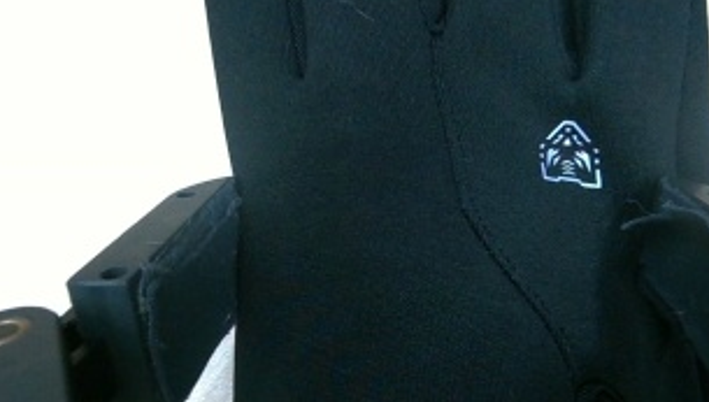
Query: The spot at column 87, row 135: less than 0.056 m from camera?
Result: No.
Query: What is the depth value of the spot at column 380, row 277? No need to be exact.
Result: 0.09 m.
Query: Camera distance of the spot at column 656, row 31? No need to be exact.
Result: 0.10 m.
